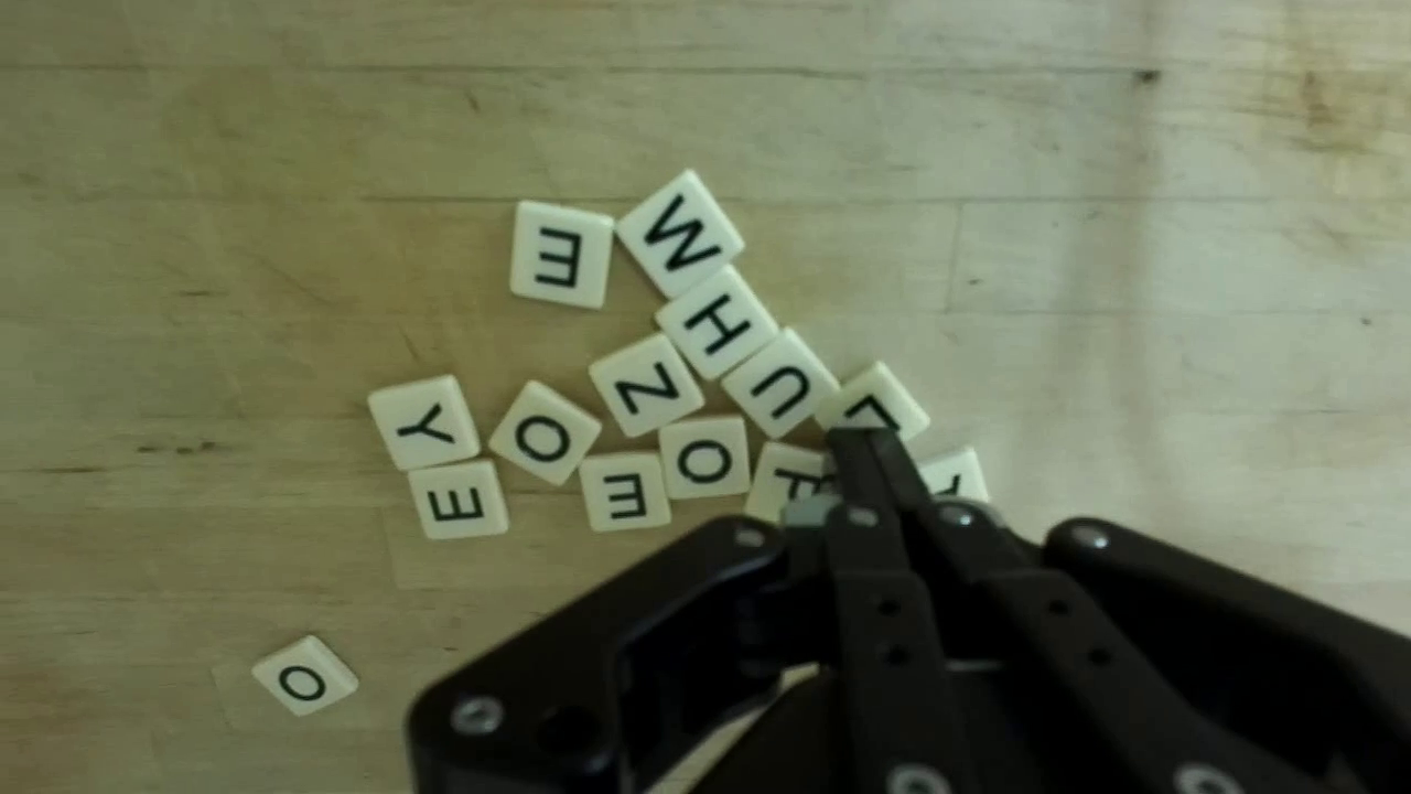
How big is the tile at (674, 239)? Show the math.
True size ≈ 1.9 cm
Edge pixels: (640, 265), (719, 207)
Size in pixels = √((719 − 640)² + (265 − 207)²) = 98 px
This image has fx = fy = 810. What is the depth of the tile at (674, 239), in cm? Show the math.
Distance = focal length × true size ÷ size in pixels = 810 × 1.9 ÷ 98 = 15.7 cm
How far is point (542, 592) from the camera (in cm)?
19.6
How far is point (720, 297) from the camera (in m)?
0.16
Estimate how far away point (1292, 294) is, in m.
0.17
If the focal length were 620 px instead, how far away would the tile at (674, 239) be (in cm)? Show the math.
Distance = focal length × true size ÷ size in pixels = 620 × 1.9 ÷ 98 = 12.0 cm
